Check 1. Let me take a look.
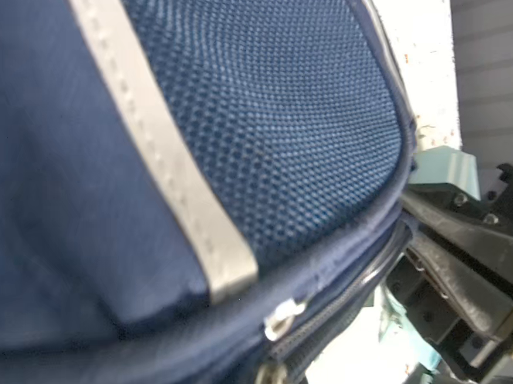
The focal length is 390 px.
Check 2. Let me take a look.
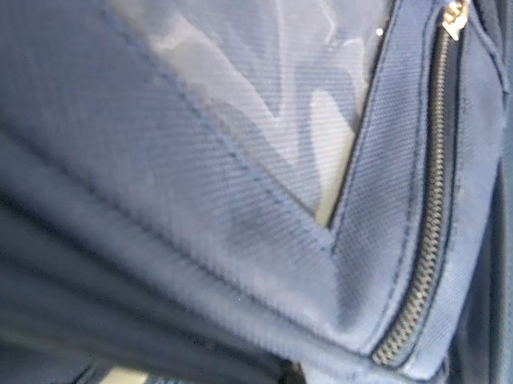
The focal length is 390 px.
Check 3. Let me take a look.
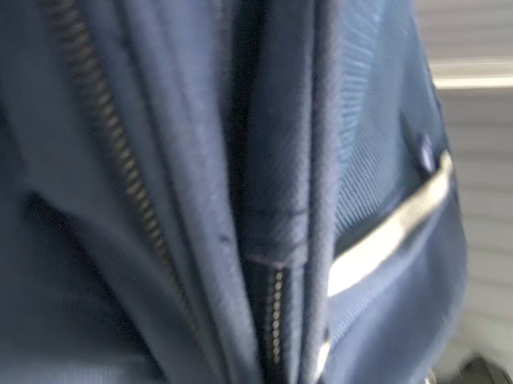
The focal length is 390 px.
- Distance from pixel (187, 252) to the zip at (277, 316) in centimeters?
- 2.1 centimetres
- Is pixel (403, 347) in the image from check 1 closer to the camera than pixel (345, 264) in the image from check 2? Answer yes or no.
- no
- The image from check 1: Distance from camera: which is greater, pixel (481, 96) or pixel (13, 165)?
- pixel (481, 96)
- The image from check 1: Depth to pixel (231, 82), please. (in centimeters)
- 8.1 centimetres
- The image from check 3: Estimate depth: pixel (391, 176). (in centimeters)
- 12.2 centimetres
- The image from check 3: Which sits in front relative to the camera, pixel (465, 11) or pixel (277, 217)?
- pixel (277, 217)
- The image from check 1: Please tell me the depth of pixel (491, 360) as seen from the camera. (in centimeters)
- 19.5 centimetres
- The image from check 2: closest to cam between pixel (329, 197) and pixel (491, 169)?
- pixel (329, 197)
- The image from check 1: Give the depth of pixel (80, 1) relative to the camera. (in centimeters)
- 6.0 centimetres
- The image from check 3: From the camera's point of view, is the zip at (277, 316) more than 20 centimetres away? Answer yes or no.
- no
